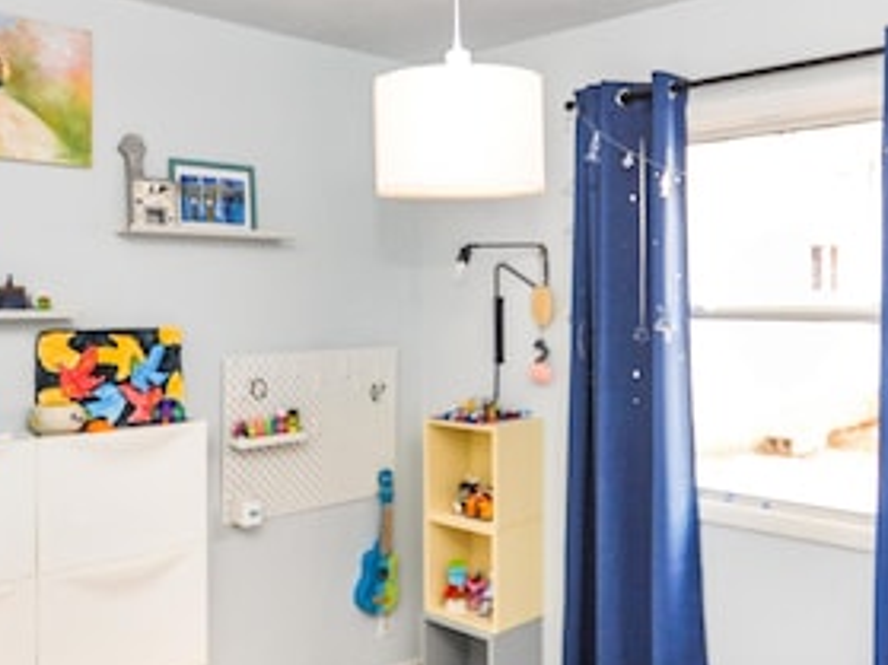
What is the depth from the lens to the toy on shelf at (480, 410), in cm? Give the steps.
Opposite edges: (437, 413), (528, 413)
True size across the line of sight ~ 32.5 cm
Size in the image = 528 - 437 = 91 px
Focal length ~ 990 px
Distance from the camera = focal length * true size / size in the image = 990 * 32.5 / 91 = 353.6 cm
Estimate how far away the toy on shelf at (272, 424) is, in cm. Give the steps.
Opposite edges: (229, 432), (304, 420)
True size across the line of sight ~ 25.8 cm
Size in the image = sqrt((304 - 229)**2 + (432 - 420)**2) = 76 px
Distance from the camera = focal length * true size / size in the image = 990 * 25.8 / 76 = 336.1 cm
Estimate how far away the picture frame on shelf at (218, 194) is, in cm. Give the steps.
Opposite edges: (168, 180), (256, 180)
True size across the line of sight ~ 28.1 cm
Size in the image = 256 - 168 = 88 px
Distance from the camera = focal length * true size / size in the image = 990 * 28.1 / 88 = 316.1 cm
